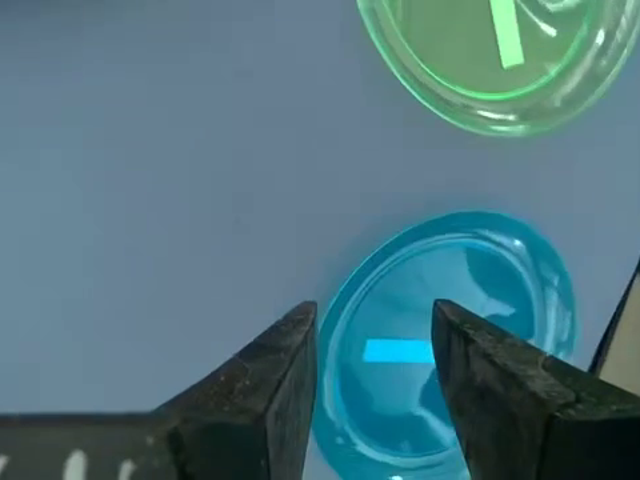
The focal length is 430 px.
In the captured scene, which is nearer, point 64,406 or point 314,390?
point 314,390

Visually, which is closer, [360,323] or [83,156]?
[83,156]

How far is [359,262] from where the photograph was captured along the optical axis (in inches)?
7.78

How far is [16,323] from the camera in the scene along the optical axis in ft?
0.533

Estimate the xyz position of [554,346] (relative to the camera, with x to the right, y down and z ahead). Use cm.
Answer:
(13.6, 6.2, 24.3)

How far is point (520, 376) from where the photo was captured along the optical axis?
0.208ft

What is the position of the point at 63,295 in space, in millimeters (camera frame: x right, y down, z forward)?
(-96, 21, 165)

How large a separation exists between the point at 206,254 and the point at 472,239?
0.420 ft

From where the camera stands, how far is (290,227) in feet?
0.606

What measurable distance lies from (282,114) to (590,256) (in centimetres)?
19.3

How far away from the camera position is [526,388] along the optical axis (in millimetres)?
60

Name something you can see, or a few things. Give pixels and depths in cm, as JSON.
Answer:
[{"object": "cyan plate", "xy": [452, 274], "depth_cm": 21.4}]

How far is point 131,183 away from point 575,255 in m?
0.229

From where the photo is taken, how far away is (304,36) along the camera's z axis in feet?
0.555

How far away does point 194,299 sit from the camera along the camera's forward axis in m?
0.179

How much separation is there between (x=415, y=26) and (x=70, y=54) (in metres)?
0.131

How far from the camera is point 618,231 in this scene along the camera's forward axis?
0.242 metres

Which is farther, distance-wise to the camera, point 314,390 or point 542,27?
point 542,27
